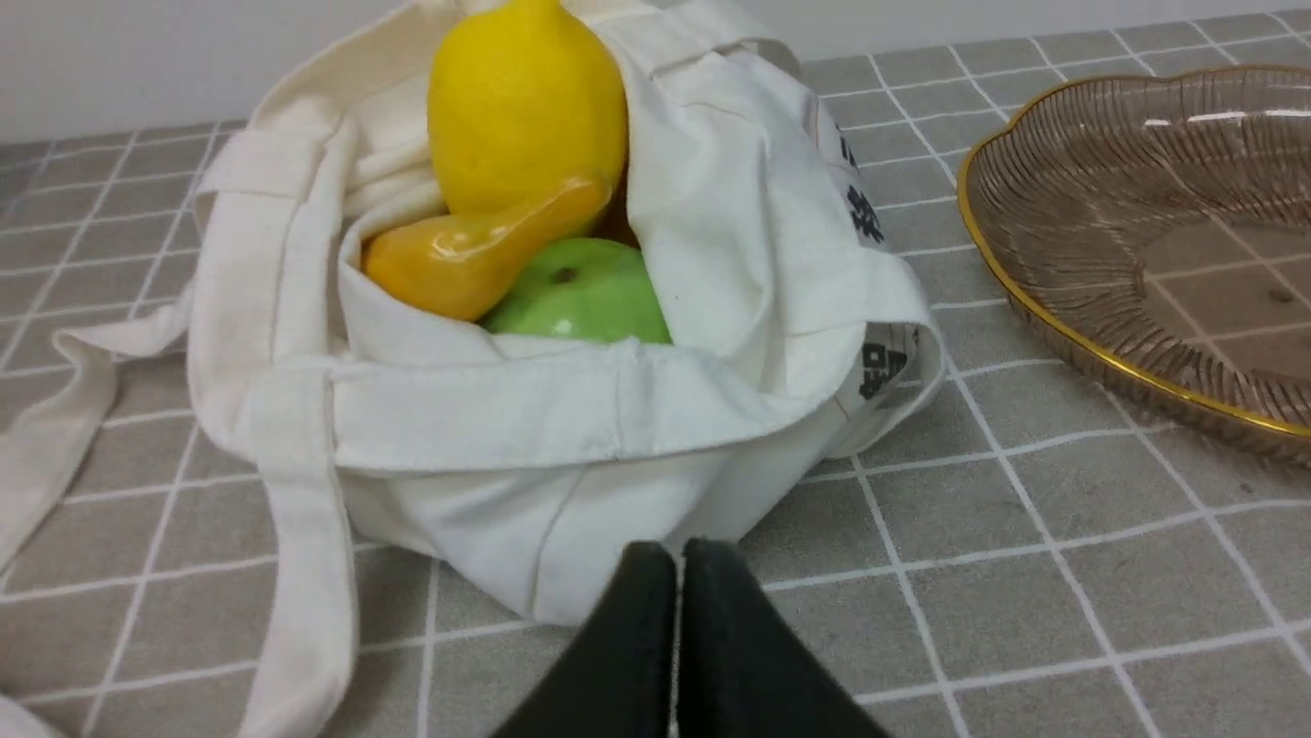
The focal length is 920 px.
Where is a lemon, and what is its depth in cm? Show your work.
Position in the image: (525, 83)
Opposite edges: (428, 119), (622, 84)
Size in pixels = sqrt((622 - 428)**2 + (119 - 84)**2) = 197 px
Real size ~ 5.9 cm
Distance = focal length * real size / size in pixels = 920 * 5.9 / 197 = 27.6 cm
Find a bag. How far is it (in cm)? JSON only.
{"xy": [512, 452], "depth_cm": 22.6}
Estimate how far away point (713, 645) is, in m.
0.09
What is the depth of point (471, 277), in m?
0.26
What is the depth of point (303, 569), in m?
0.25
